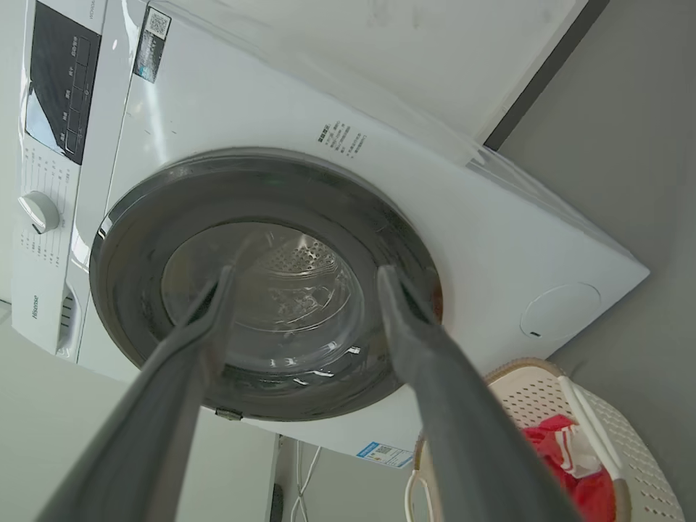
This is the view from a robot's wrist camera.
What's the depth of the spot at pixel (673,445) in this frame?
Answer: approx. 45.5 centimetres
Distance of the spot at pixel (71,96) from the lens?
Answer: approx. 35.5 centimetres
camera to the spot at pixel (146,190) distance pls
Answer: approx. 36.7 centimetres
